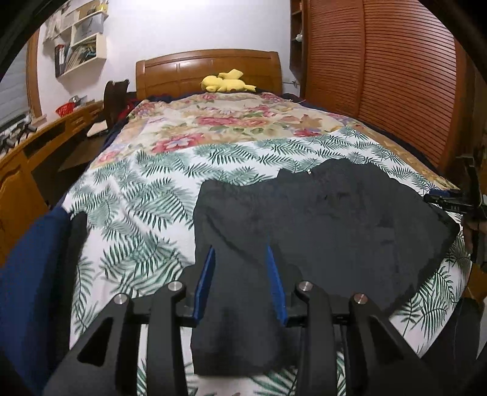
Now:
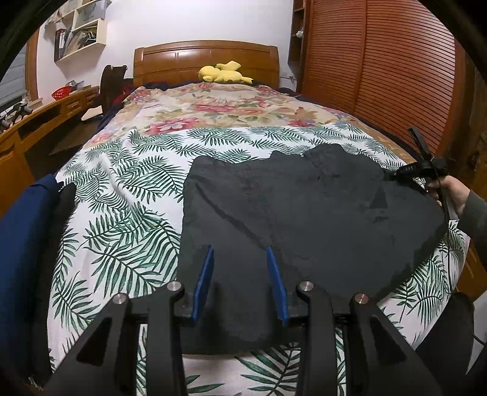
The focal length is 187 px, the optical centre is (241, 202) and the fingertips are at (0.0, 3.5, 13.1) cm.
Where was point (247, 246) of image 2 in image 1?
[257, 277]
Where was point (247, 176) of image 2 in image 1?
[256, 201]
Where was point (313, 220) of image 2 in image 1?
[320, 245]
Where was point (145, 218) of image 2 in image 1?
[158, 247]
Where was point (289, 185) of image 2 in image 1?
[297, 209]
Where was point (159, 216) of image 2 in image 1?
[172, 245]
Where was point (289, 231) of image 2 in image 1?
[297, 258]
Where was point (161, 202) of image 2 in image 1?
[172, 229]
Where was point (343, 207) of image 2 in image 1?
[350, 228]
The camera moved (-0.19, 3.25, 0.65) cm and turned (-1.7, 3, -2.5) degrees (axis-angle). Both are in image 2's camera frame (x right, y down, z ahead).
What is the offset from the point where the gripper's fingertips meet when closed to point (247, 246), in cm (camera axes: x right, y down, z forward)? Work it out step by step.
Match in image 1: (257, 277)
Lens distortion: too large to triangulate
Depth by eye: about 19.7 cm
Right of the camera = (x - centre x) * depth / focal length = (247 - 241) * 19.7 / 187 = 0.6 cm
Down from the camera = (y - centre y) * depth / focal length = (246 - 202) * 19.7 / 187 = 4.6 cm
From the fingertips = (right, down, depth) - fingertips = (0.6, 4.6, 19.7) - (0.0, 3.5, 13.1) = (0.6, 1.1, 6.6) cm
Between the fingers? no
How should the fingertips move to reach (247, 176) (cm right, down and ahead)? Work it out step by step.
Match in image 1: (256, 201)
Lens distortion: small
Corrected for the turn = (256, 201) rotated by (1.7, -3, 2.5) degrees = (246, 196)
Parallax in y = 196 - 176 = 20 px
Pixels from centre = 196 - 202 = -6 px
Depth = (focal length * move down - pixels from centre * move ahead) / parallax = (187 * 3.25 - (-6) * 0.65) / 20 = (607.75 - (-3.9)) / 20 = 611.65 / 20 = 30.6 cm
Right of the camera = (x - centre x) * depth / focal length = (247 - 241) * 30.6 / 187 = 1.0 cm
Down from the camera = (y - centre y) * depth / focal length = (176 - 202) * 30.6 / 187 = -4.3 cm
From the fingertips = (right, down, depth) - fingertips = (1.0, -4.3, 30.6) - (0.0, 3.5, 13.1) = (1.0, -7.8, 17.5) cm
Between the fingers? no
